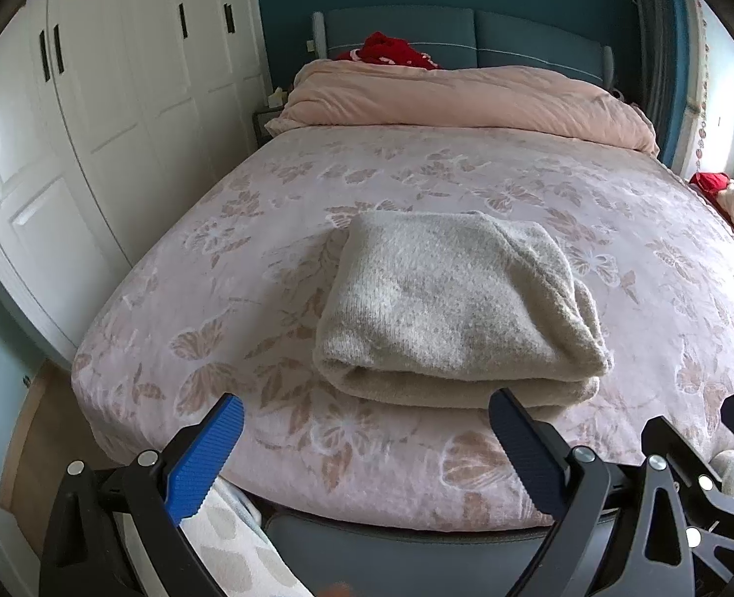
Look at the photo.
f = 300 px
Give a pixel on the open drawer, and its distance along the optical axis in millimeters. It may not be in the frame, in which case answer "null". null
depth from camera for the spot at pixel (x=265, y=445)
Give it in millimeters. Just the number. 224
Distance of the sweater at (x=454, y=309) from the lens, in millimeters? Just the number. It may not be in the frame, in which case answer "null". 230
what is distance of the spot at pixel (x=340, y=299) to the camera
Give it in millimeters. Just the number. 234
